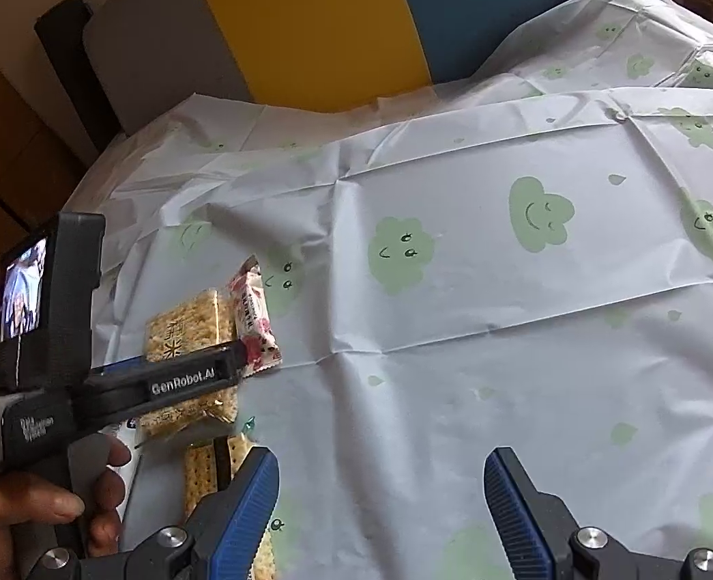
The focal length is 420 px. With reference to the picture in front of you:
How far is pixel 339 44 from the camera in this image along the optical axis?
74.6 centimetres

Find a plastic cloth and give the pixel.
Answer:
(526, 343)

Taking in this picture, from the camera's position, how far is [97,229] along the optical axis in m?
0.17

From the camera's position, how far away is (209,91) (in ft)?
2.74

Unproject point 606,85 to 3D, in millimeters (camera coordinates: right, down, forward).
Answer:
(336, -296, 457)

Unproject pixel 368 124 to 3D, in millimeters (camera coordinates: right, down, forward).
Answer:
(20, -309, 740)

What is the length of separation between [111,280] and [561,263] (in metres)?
0.44

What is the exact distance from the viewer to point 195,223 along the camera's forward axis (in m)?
0.39

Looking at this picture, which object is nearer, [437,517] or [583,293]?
[437,517]

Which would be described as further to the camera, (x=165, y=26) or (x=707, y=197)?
(x=165, y=26)

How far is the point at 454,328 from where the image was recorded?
229 mm

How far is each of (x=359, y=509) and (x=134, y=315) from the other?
0.27 m

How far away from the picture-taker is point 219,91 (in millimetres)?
835

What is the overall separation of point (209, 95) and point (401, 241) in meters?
0.78

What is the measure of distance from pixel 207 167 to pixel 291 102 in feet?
1.24

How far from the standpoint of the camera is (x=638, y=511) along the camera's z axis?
13.5cm

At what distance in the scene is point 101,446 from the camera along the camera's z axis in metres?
0.15
